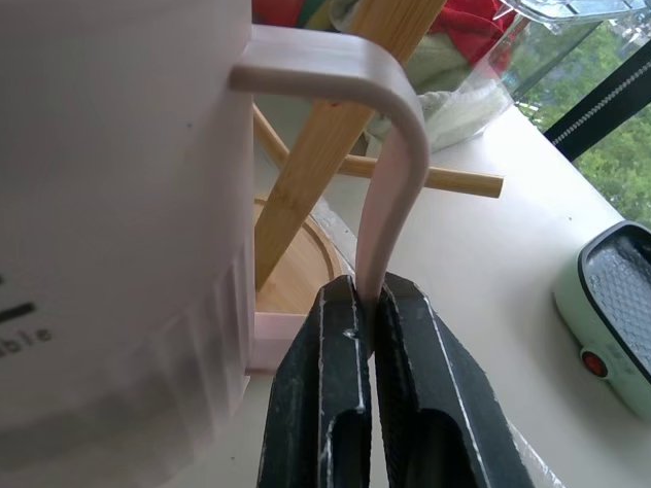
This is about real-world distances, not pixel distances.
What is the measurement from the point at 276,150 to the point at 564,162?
505mm

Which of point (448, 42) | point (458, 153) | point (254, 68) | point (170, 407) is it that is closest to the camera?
point (254, 68)

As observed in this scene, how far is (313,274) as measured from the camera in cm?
24.3

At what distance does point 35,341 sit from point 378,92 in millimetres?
66

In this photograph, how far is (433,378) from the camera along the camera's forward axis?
0.06 m

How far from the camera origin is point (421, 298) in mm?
78

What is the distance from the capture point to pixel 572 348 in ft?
1.11

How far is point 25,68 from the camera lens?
4.7 centimetres

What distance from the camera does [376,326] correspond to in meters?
0.08

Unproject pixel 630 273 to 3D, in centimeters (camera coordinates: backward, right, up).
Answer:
(-37.7, 28.4, -2.7)

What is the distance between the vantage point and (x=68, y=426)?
7.8cm

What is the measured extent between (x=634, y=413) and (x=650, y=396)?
0.03 metres

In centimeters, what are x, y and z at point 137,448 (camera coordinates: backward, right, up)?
(-10.0, -4.7, -5.1)

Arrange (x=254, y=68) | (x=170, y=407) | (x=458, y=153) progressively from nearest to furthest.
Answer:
(x=254, y=68)
(x=170, y=407)
(x=458, y=153)

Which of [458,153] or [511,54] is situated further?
[458,153]

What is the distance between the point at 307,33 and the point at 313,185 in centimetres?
10.0

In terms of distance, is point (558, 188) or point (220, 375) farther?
point (558, 188)

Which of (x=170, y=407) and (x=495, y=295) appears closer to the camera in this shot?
(x=170, y=407)

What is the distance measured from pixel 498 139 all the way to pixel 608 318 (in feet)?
0.84

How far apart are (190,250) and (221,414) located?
0.221 feet

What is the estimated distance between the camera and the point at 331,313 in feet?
0.24

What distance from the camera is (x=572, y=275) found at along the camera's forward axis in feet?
1.12

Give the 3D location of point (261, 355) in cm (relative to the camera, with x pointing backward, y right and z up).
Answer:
(-11.9, -1.9, -3.3)
